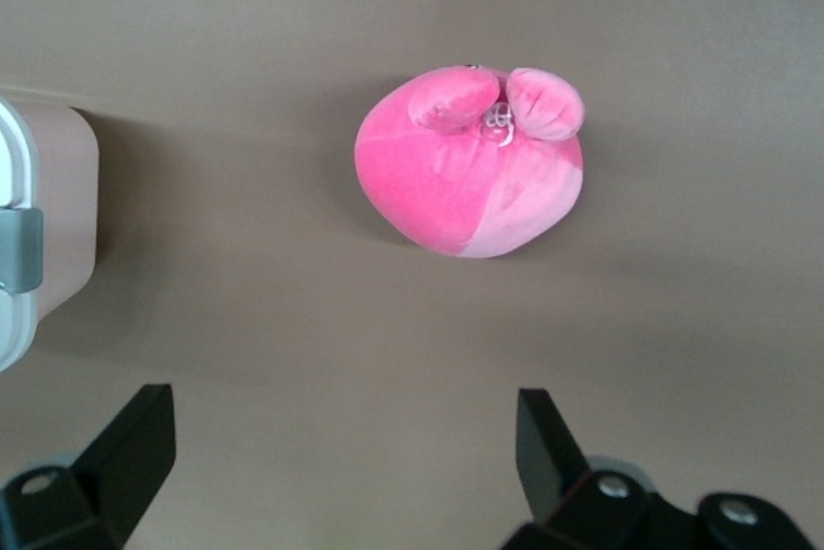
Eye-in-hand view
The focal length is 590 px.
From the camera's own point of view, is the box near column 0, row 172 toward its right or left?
Left.
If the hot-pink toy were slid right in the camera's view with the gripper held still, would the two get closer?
No.
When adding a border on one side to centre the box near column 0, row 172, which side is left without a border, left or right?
Right.
